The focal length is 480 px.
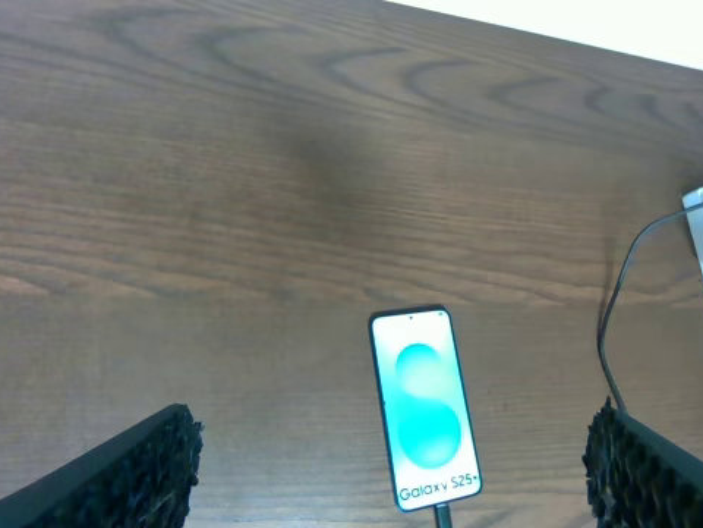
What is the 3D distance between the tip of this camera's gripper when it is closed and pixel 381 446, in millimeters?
313

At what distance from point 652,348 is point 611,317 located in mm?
56

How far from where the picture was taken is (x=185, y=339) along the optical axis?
38.1 cm

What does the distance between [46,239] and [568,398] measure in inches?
18.28

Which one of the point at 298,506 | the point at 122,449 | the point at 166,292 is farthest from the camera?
the point at 166,292

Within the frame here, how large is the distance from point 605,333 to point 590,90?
1.021 ft

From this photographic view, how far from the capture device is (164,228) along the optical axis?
0.405 meters

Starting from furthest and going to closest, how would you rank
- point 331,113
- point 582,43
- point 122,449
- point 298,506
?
point 582,43 → point 331,113 → point 298,506 → point 122,449

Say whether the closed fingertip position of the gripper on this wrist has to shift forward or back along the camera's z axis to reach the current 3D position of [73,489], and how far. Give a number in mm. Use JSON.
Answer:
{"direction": "back", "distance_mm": 29}

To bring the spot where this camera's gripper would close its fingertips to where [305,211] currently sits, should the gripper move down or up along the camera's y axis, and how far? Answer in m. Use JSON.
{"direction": "up", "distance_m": 0.081}

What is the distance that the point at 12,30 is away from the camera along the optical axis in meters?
0.430

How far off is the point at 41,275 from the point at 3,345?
0.178 feet

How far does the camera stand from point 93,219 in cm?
39.5

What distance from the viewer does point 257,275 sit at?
409 millimetres

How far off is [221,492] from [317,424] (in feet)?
0.268

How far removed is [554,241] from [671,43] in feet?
1.181

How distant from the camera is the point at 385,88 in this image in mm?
497

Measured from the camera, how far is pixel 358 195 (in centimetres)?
45.2

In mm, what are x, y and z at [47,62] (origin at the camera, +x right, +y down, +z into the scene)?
(-257, -171, 428)

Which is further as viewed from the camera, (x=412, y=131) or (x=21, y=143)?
(x=412, y=131)

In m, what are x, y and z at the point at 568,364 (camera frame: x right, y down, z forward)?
(0.212, 0.098, 0.444)

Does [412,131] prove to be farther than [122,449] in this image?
Yes

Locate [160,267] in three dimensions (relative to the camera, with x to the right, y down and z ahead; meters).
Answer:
(-0.151, 0.003, 0.394)

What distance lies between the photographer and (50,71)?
0.426 m

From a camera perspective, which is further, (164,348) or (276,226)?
(276,226)

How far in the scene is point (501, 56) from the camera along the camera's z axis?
55.0 cm

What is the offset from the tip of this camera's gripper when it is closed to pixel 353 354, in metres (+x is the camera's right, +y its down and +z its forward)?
(-0.006, 0.042, 0.310)
